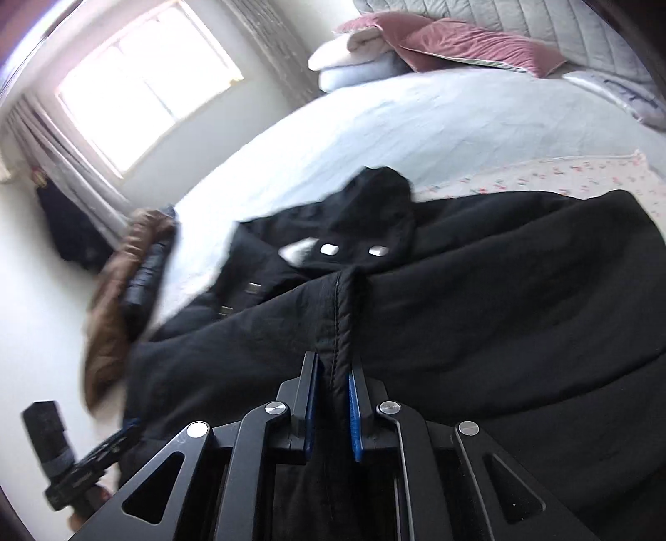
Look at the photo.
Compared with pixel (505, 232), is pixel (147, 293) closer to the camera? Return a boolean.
false
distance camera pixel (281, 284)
approximately 8.8 inches
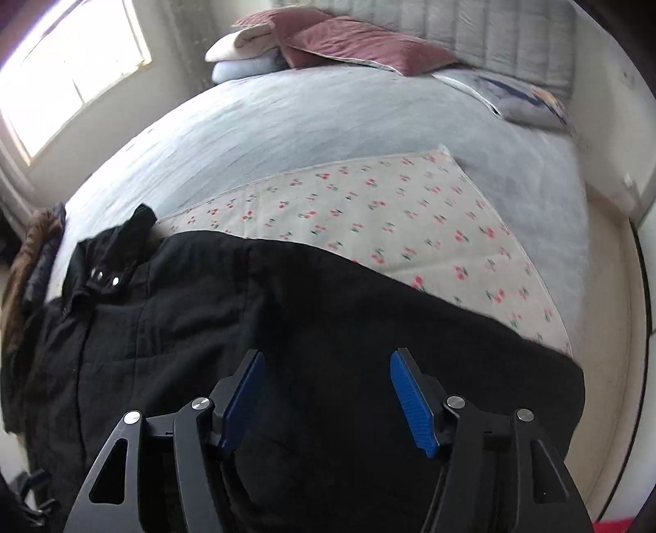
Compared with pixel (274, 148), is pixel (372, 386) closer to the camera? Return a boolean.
true
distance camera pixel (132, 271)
approximately 9.2 inches
